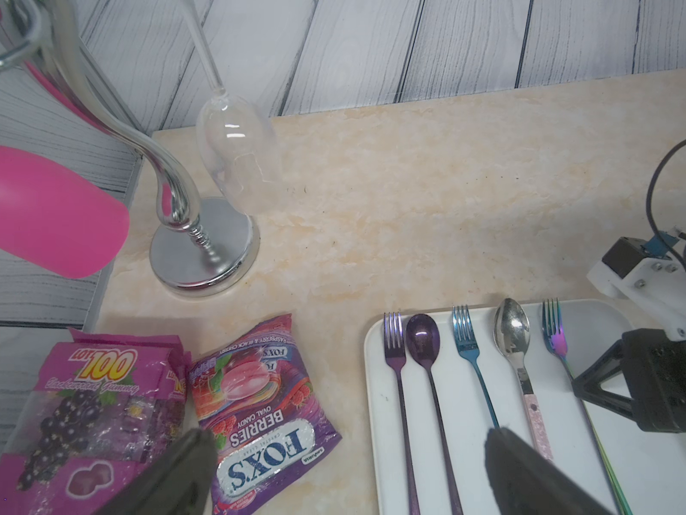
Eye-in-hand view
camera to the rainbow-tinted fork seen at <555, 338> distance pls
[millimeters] ~317 mm
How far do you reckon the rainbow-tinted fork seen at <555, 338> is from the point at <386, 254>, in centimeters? ~20.9 cm
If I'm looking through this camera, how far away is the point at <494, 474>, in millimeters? ~83 mm
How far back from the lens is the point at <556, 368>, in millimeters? ~313 mm
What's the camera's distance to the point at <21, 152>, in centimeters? ~21.8 cm
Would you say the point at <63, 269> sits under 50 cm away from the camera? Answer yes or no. Yes
